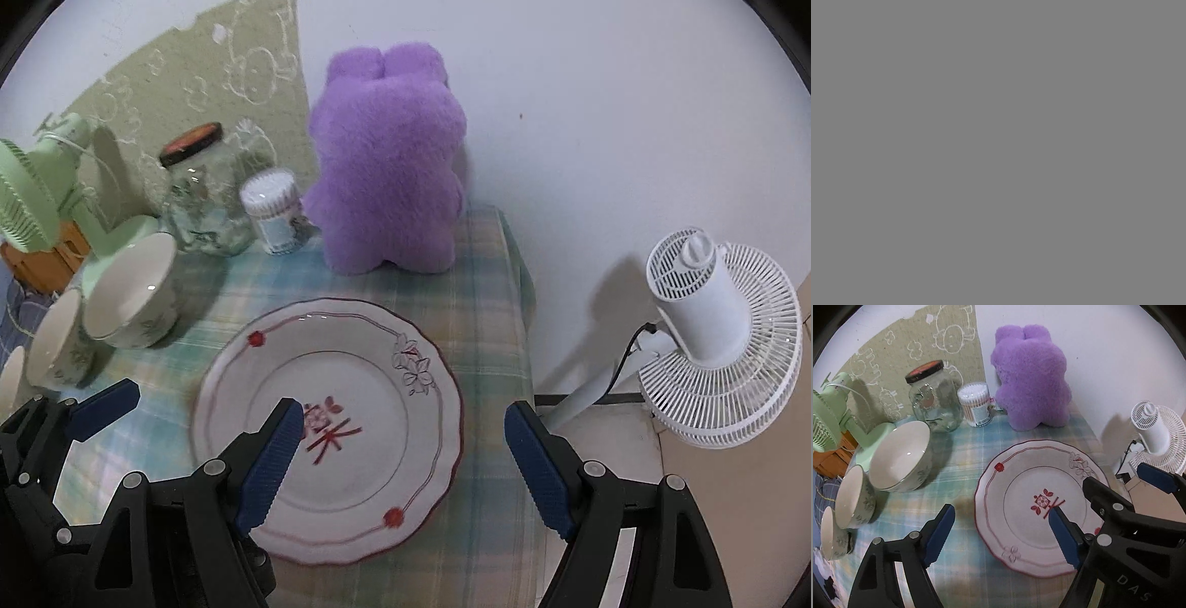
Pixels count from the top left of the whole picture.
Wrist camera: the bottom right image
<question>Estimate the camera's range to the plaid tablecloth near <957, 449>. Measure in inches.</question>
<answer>about 9.6 inches</answer>
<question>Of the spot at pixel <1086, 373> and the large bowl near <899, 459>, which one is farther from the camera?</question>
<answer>the spot at pixel <1086, 373></answer>
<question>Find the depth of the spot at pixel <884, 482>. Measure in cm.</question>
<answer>about 16.6 centimetres</answer>
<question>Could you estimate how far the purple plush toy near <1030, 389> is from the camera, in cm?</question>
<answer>about 19.9 centimetres</answer>
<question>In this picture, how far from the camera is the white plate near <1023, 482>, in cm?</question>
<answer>about 19.7 centimetres</answer>
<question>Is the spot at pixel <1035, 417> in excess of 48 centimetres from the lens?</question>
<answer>no</answer>
